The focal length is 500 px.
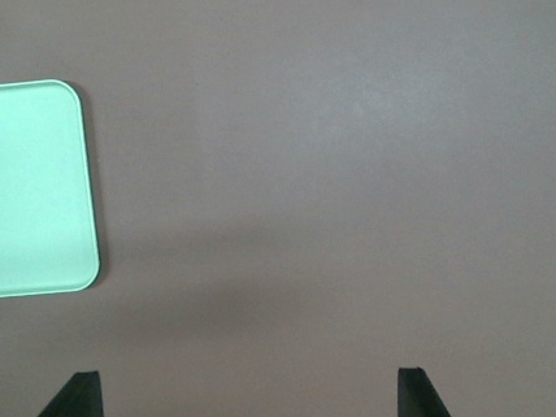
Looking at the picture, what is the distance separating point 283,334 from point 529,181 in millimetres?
361

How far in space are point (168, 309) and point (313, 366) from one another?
20.0 cm

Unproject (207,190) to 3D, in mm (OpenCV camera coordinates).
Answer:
(-88, -23, 629)

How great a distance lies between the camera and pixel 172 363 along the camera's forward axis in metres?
0.655

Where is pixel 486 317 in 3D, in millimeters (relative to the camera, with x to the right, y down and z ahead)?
(264, 138, 635)

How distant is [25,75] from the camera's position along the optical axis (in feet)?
2.037

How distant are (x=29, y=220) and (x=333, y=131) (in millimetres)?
399

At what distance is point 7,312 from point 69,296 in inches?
3.39

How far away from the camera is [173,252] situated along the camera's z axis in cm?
64.0

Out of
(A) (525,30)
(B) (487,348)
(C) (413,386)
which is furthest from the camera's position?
(B) (487,348)

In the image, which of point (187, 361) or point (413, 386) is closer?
point (413, 386)

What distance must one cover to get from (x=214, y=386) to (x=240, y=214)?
0.227 m

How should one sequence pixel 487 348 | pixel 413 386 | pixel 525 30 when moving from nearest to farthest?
pixel 413 386, pixel 525 30, pixel 487 348

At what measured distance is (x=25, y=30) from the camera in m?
0.615

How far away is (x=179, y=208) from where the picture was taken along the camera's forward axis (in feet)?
2.077

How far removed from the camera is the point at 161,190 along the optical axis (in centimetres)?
63.1

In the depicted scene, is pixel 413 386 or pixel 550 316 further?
pixel 550 316

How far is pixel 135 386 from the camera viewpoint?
66.0cm

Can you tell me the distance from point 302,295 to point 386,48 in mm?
323

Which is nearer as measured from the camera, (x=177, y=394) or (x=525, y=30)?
(x=525, y=30)

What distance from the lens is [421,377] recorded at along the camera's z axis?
0.457 feet

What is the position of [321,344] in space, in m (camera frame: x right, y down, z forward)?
(0.056, 0.174, 0.646)

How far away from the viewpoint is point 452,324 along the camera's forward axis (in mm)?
637
